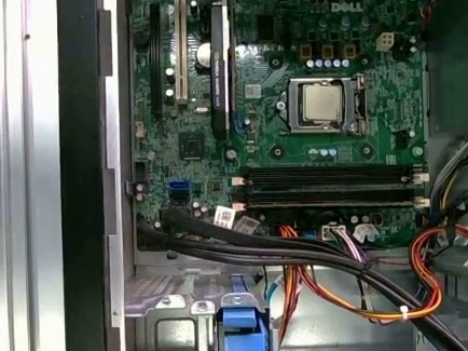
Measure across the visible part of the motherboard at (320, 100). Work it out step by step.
Real span ≈ 24.4 cm
Opposite edges: (132, 104), (423, 99)
Apparent span = √((423 − 132)² + (104 − 99)²) = 291 px
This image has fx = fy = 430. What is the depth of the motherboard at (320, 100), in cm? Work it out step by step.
Distance from the camera = focal length × real span / apparent span = 430 × 24.4 / 291 = 36.1 cm
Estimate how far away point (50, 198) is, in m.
0.370
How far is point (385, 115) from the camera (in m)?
0.357
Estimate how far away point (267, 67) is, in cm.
35.5
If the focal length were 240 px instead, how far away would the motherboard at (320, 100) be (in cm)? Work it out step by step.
Distance from the camera = focal length × real span / apparent span = 240 × 24.4 / 291 = 20.1 cm
